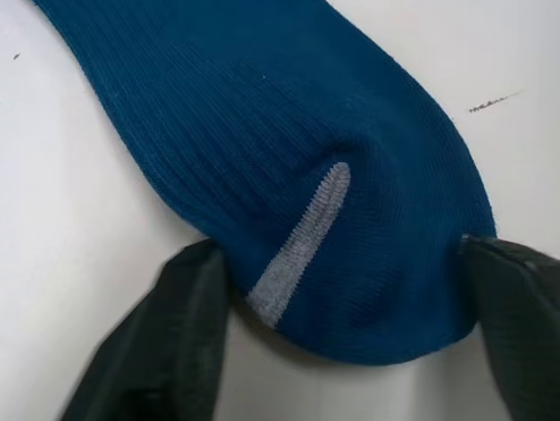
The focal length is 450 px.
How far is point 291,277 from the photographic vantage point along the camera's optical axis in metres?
0.09

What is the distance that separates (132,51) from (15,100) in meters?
0.03

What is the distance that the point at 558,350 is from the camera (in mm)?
60

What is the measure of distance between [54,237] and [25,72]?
0.154 ft

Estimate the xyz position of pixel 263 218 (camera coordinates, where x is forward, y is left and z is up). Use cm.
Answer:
(9.0, 0.3, -0.2)

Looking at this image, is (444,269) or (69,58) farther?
(69,58)

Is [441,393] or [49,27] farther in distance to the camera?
[49,27]

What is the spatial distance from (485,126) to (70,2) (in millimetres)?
120

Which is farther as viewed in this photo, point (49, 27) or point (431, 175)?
point (49, 27)

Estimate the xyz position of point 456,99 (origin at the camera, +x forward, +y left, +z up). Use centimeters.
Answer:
(13.0, -5.3, 3.3)

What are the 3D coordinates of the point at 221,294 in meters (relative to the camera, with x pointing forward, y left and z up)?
(0.080, 0.010, -0.015)

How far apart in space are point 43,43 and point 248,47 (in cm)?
5.5

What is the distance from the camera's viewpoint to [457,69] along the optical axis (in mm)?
135

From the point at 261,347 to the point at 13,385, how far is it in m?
0.05

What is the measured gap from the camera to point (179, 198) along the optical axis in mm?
92

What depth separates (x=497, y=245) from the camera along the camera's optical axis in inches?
3.22

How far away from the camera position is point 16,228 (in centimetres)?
10.1

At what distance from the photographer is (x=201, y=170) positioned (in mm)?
93

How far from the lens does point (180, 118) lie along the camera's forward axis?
3.82 inches

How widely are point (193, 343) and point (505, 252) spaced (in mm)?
55

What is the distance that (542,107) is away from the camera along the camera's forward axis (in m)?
0.13
